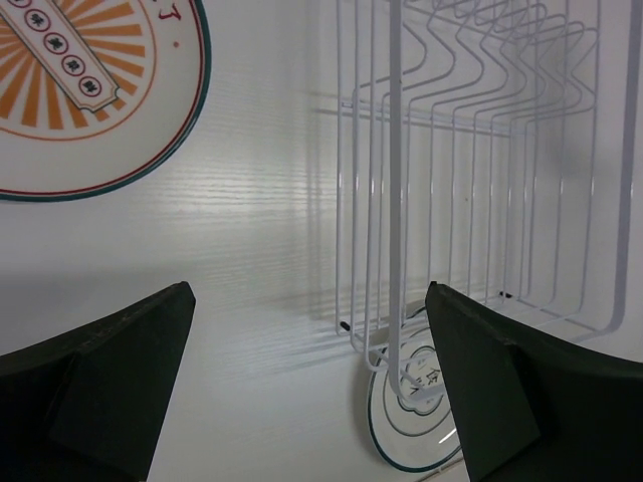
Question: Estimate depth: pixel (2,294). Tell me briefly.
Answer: Estimated at 9.1in.

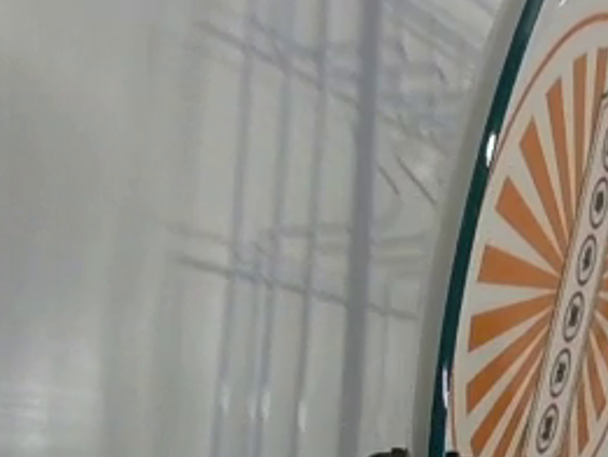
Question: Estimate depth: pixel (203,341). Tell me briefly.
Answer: Estimated at 16.6in.

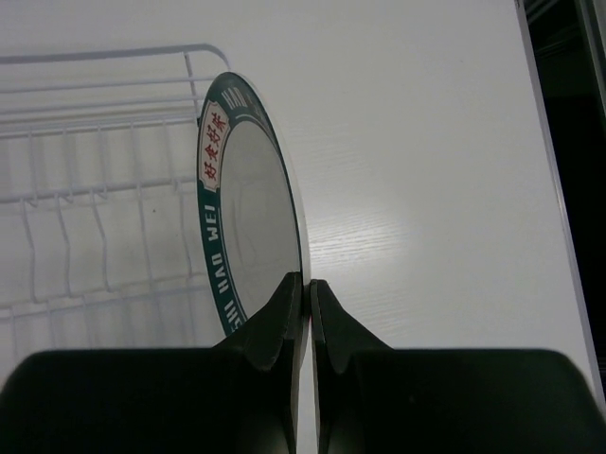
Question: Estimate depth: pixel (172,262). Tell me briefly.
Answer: Estimated at 14.7in.

